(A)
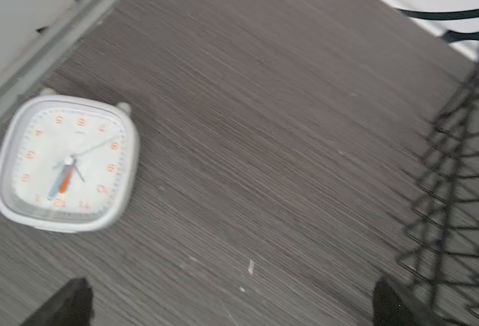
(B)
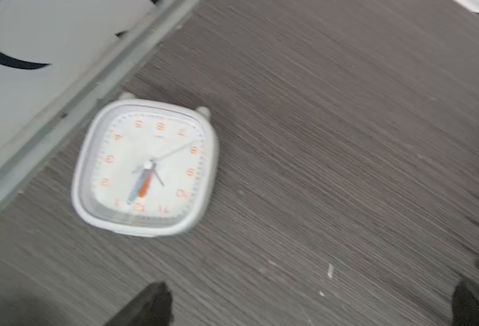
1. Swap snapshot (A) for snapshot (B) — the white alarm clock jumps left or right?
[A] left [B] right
B
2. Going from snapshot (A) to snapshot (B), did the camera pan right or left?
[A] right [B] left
B
